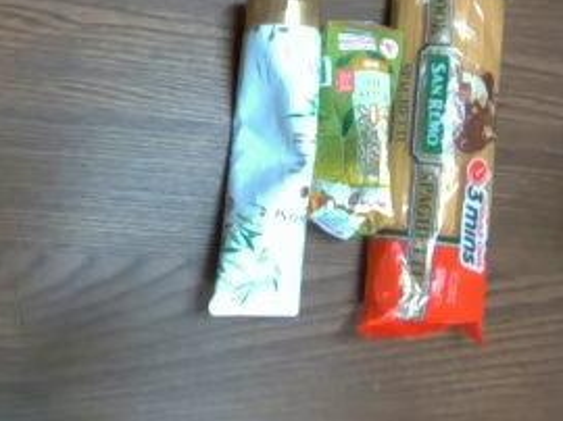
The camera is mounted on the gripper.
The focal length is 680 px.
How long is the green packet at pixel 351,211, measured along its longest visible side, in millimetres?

Approximately 140 millimetres.

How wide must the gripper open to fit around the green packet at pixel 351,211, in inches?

It measures about 1.7 inches.

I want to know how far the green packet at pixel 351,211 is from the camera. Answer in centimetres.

Maybe 42.8 centimetres.

